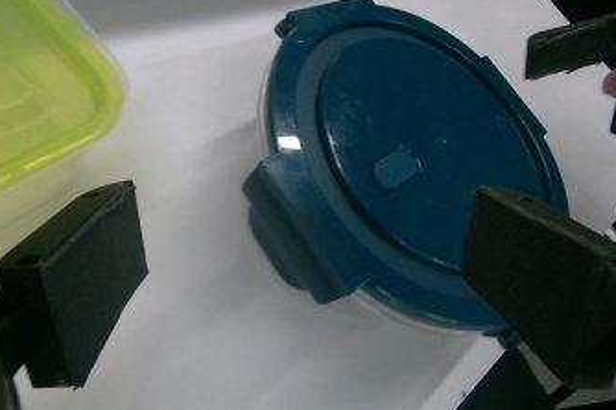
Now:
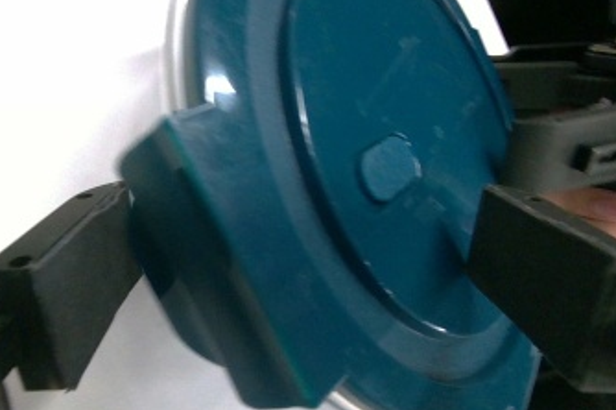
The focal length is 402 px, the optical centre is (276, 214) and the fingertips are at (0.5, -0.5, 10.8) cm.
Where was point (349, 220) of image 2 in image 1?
[368, 202]
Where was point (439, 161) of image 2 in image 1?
[443, 160]
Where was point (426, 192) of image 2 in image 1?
[430, 181]
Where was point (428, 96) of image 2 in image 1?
[436, 119]
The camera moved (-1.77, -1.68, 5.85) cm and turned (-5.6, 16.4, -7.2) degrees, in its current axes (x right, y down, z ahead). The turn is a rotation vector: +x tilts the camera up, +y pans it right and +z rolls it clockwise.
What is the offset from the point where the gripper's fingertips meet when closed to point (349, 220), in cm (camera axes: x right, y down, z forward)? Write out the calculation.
Match in image 1: (368, 202)
Lens distortion: small
Without the rotation = (368, 202) rotated by (5.6, -16.4, 7.2) degrees = (255, 167)
Parallax in x = 255 - 349 = -94 px
Pixels from centre = 255 - 276 = -21 px
Depth = (focal length × move right - pixels from centre × move ahead) / parallax = (402 × (-1.77) - (-21) × 5.85) / (-94) = (-711.54 - (-122.85)) / (-94) = -588.69 / (-94) = 6.3 cm
Right of the camera = (x - centre x) × depth / focal length = (349 - 276) × 6.3 / 402 = 1.1 cm
Down from the camera = (y - centre y) × depth / focal length = (220 - 214) × 6.3 / 402 = 0.1 cm
From the fingertips = (right, down, depth) - fingertips = (1.1, 0.1, 6.3) - (0.5, -0.5, 10.8) = (0.6, 0.6, -4.5) cm
Would the fingertips close on that exact spot? maybe
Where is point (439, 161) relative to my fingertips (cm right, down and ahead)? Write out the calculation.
Match in image 1: (443, 160)
Lens distortion: small
Without the rotation = (443, 160) rotated by (5.6, -16.4, 7.2) degrees = (328, 138)
Parallax in x = 328 - 439 = -111 px
Pixels from centre = 328 - 276 = 52 px
Depth = (focal length × move right - pixels from centre × move ahead) / parallax = (402 × (-1.77) - 52 × 5.85) / (-111) = (-711.54 - 304.2) / (-111) = -1015.74 / (-111) = 9.2 cm
Right of the camera = (x - centre x) × depth / focal length = (439 - 276) × 9.2 / 402 = 3.7 cm
Down from the camera = (y - centre y) × depth / focal length = (161 - 214) × 9.2 / 402 = -1.2 cm
From the fingertips = (right, down, depth) - fingertips = (3.7, -1.2, 9.2) - (0.5, -0.5, 10.8) = (3.2, -0.7, -1.6) cm
Would the fingertips close on that exact spot? maybe
